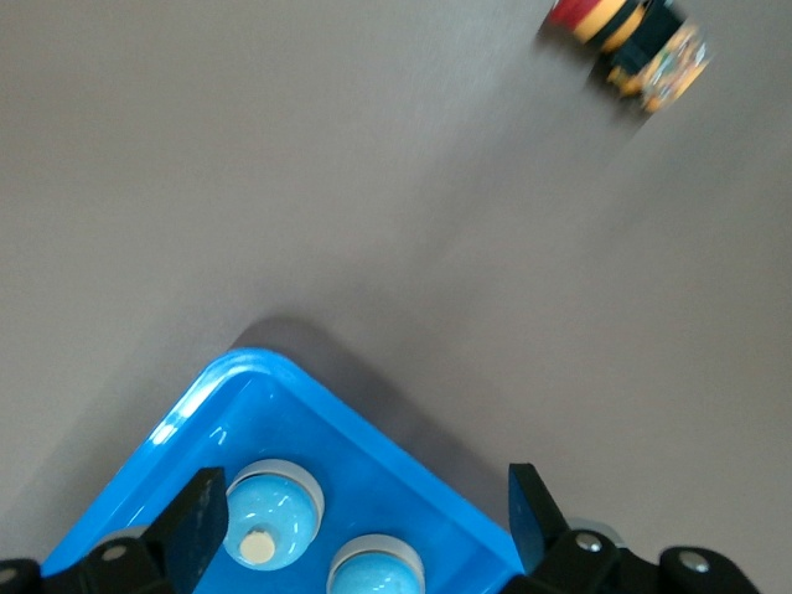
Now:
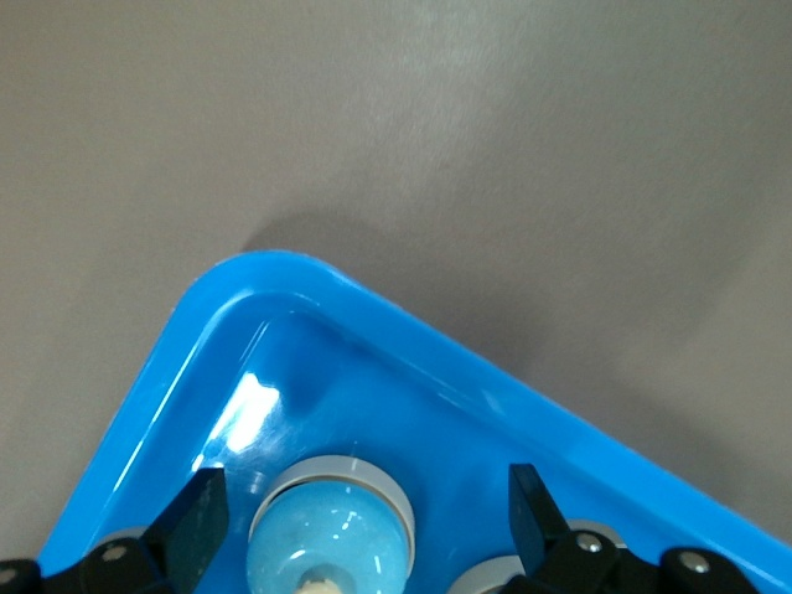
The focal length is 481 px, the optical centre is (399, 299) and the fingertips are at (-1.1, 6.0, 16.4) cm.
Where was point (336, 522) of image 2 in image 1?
[275, 500]
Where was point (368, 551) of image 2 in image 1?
[292, 519]
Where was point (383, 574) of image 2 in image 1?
[298, 533]
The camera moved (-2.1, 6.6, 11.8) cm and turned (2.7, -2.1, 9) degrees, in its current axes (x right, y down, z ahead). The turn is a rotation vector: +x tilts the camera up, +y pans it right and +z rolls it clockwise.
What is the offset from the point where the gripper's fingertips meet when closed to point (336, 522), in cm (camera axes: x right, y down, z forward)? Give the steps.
In image 1: (275, 500)
Lens distortion: small
With the camera's turn undone = (275, 500) rotated by (-2.7, 2.1, -9) degrees = (326, 541)
Parallax in y = 541 - 522 = 19 px
Pixels from centre = 541 - 299 = 242 px
Depth = (focal length * move down - pixels from centre * move ahead) / parallax = (481 * 6.6 - 242 * 11.8) / 19 = (3174.6 - 2855.6) / 19 = 319 / 19 = 16.8 cm
Right of the camera = (x - centre x) * depth / focal length = (336 - 399) * 16.8 / 481 = -2.2 cm
Down from the camera = (y - centre y) * depth / focal length = (522 - 299) * 16.8 / 481 = 7.8 cm
From the fingertips = (right, down, depth) - fingertips = (-2.2, 7.8, 16.8) - (-1.1, 6.0, 16.4) = (-1.1, 1.8, 0.4) cm
Would closing now pinch that exact spot? maybe
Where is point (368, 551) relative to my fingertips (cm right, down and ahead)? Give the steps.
In image 1: (292, 519)
Lens distortion: small
With the camera's turn undone = (292, 519) rotated by (-2.7, 2.1, -9) degrees = (346, 559)
Parallax in x = 346 - 368 = -22 px
Pixels from centre = 346 - 399 = -53 px
Depth = (focal length * move right - pixels from centre * move ahead) / parallax = (481 * (-2.1) - (-53) * 11.8) / (-22) = (-1010.1 - (-625.4)) / (-22) = -384.7 / (-22) = 17.5 cm
Right of the camera = (x - centre x) * depth / focal length = (368 - 399) * 17.5 / 481 = -1.1 cm
Down from the camera = (y - centre y) * depth / focal length = (551 - 299) * 17.5 / 481 = 9.2 cm
From the fingertips = (right, down, depth) - fingertips = (-1.1, 9.2, 17.5) - (-1.1, 6.0, 16.4) = (0.0, 3.2, 1.1) cm
Would closing now pinch that exact spot? no
